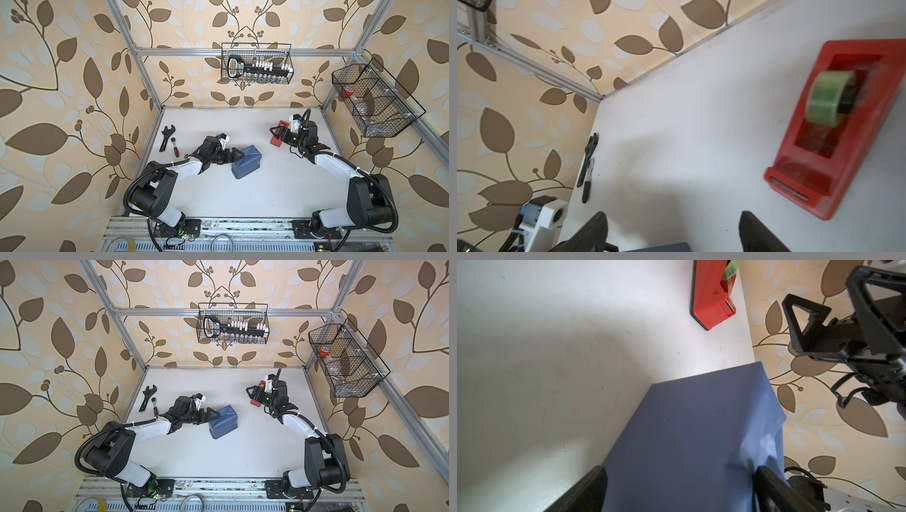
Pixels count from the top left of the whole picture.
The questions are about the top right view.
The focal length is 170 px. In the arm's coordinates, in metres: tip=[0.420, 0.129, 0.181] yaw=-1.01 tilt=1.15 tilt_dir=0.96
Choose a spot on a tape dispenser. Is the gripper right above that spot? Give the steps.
Tape dispenser: pixel (842, 125)
Going straight down, the gripper lands at: (762, 224)
Error right in the image ≈ 0.100 m
Error up in the image ≈ 0.066 m
Image right, in the arm's axes = (cos(yaw), sin(yaw)) = (cos(-1.01), sin(-1.01)) = (0.532, -0.847)
Image up, in the arm's axes = (-sin(yaw), cos(yaw)) = (0.847, 0.532)
Move = error right · image right + error up · image up = 0.100 · (0.532, -0.847) + 0.066 · (0.847, 0.532) = (0.109, -0.050) m
Target = tip + move = (0.420, 0.129) + (0.109, -0.050) = (0.529, 0.079) m
Distance to move = √(0.109² + (-0.050)²) = 0.120 m
Lined up (within 0.02 m)? 0.120 ≥ 0.02, so no
